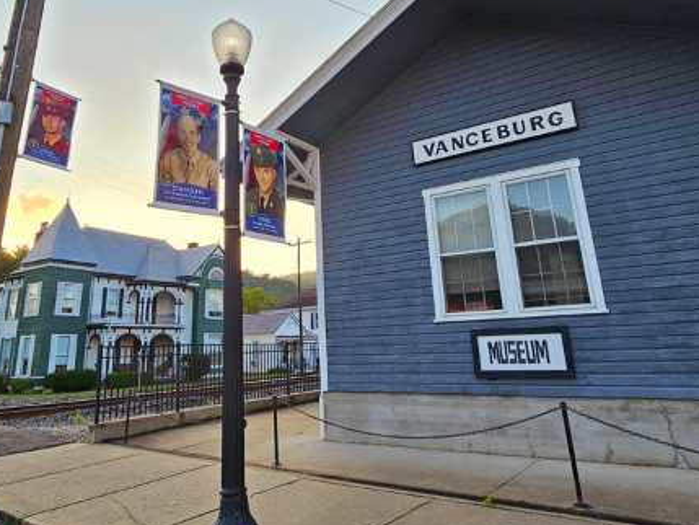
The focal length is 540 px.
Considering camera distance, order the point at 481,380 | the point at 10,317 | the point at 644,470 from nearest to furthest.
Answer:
the point at 644,470 < the point at 481,380 < the point at 10,317

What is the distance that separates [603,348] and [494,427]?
182cm

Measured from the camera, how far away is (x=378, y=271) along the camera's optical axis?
31.1 feet

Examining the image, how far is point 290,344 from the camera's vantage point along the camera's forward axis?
16.3 meters

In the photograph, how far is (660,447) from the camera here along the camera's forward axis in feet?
24.1

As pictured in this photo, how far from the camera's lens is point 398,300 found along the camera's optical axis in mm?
9266

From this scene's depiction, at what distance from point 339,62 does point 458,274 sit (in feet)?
13.2

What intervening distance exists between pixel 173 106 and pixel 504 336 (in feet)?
19.2

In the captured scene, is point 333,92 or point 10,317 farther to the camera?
point 10,317

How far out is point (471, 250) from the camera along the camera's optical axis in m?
8.68

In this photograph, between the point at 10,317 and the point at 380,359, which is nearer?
the point at 380,359

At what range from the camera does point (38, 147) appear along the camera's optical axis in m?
7.13

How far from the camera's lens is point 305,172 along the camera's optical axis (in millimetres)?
10138

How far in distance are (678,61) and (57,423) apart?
620 inches

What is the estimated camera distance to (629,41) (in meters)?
7.61

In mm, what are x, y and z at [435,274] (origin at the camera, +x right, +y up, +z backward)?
(1357, -117, -8896)

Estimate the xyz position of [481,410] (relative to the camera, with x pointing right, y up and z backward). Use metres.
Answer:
(1.90, -2.06, -8.51)

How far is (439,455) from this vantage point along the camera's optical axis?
847 centimetres

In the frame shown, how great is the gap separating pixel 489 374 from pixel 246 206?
15.0ft

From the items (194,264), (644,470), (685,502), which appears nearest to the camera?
(685,502)

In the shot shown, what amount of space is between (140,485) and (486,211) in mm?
6161

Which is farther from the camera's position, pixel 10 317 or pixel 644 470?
pixel 10 317

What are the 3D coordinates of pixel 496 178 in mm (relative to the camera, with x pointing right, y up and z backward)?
(2268, 1372, -8466)
